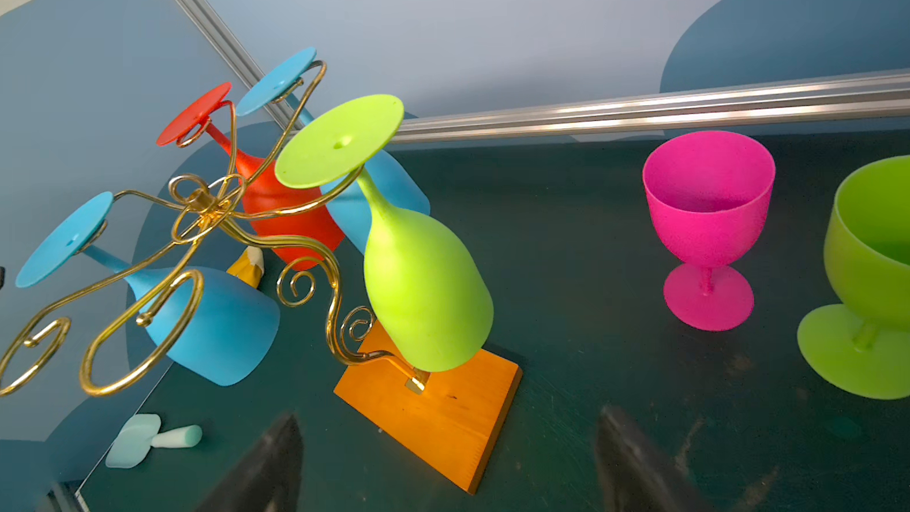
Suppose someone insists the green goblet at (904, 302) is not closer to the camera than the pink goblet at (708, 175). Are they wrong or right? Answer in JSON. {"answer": "wrong"}
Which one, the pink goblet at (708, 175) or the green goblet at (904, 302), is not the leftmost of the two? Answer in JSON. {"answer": "the green goblet"}
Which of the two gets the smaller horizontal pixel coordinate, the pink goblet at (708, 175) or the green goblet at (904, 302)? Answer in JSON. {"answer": "the pink goblet"}
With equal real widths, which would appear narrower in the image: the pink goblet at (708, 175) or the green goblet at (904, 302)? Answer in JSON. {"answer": "the pink goblet"}
